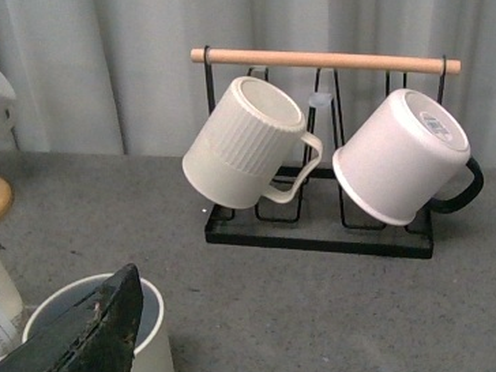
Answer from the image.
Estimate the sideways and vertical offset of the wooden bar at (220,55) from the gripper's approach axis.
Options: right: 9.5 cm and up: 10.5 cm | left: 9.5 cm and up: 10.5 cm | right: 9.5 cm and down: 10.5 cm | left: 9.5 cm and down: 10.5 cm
left: 9.5 cm and down: 10.5 cm

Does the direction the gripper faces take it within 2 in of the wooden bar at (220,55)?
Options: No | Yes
No

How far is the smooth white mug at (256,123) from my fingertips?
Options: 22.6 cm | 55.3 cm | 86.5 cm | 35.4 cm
35.4 cm

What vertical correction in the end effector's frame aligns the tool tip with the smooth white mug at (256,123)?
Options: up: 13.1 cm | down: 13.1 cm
down: 13.1 cm

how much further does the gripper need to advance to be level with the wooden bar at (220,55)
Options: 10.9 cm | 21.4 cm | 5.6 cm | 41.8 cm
41.8 cm

